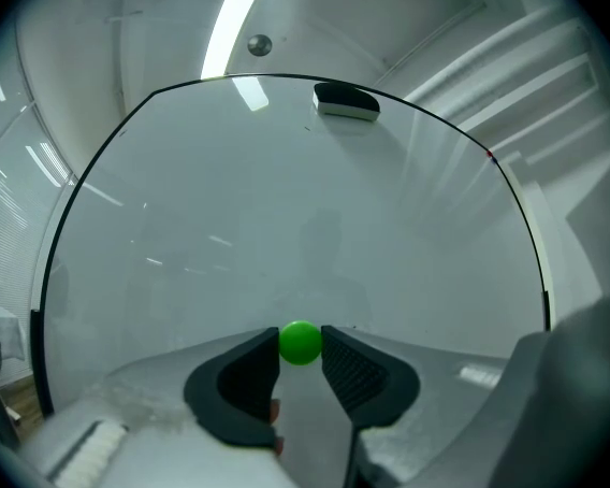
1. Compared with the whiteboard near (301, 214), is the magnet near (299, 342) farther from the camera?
Nope.
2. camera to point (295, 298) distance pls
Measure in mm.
Its depth is about 130 mm.
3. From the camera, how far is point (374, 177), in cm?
18.9 cm or so.
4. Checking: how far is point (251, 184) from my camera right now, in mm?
The camera is 160 mm from point (251, 184).
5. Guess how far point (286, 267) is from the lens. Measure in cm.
Close to 13.7 cm.
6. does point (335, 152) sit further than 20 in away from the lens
Nope.
